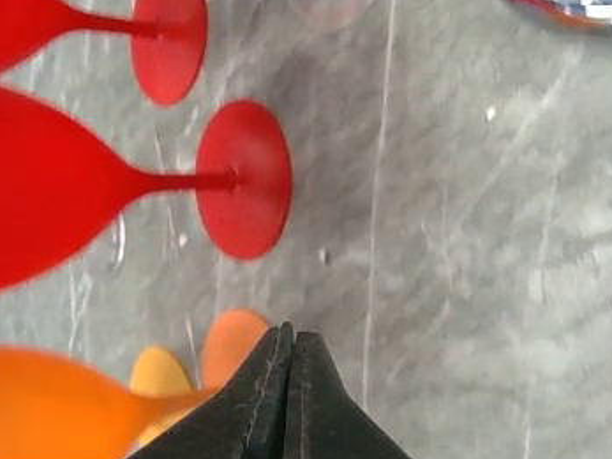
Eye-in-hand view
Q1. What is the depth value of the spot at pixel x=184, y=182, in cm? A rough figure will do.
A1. Estimated at 33 centimetres.

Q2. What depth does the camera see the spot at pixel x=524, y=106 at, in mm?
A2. It's about 240 millimetres away.

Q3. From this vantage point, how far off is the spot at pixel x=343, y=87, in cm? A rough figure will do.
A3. The camera is 30 centimetres from the spot at pixel x=343, y=87.

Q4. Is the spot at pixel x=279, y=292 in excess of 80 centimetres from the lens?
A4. no

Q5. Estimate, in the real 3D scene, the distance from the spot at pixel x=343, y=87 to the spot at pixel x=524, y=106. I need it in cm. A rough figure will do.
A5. approx 9 centimetres

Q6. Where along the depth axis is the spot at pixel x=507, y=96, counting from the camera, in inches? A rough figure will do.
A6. About 10 inches from the camera.

